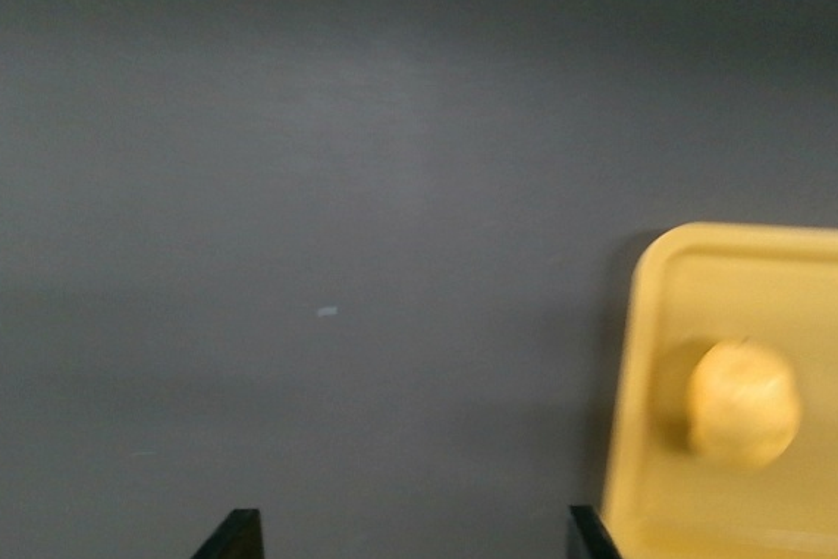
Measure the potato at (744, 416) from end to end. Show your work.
Physical size ≈ 8.5 cm
Edges: (744, 342), (744, 467)
Size in the image = 467 - 342 = 125 px
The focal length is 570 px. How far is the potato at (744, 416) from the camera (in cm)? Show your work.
Depth = focal length * physical size / size in the image = 570 * 8.5 / 125 = 38.8 cm
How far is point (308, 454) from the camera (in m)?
0.474
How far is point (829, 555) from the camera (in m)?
0.430
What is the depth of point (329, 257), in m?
0.435
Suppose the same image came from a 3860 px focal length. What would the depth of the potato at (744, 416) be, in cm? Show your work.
Depth = focal length * physical size / size in the image = 3860 * 8.5 / 125 = 262.5 cm
